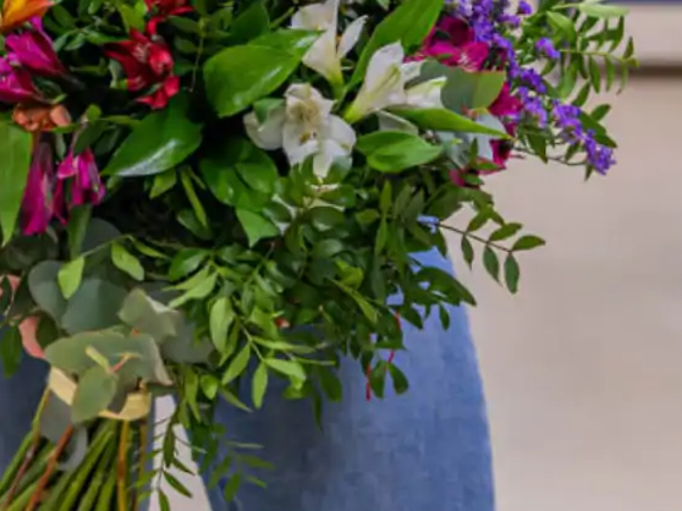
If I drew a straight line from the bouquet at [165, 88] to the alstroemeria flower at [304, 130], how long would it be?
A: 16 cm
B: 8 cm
B
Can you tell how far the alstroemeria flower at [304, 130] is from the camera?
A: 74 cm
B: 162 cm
B
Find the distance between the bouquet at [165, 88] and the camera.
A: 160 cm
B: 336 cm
A
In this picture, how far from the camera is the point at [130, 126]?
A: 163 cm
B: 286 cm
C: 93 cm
A
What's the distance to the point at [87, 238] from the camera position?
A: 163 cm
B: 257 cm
A
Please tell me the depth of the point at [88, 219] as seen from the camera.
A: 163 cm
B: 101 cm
A
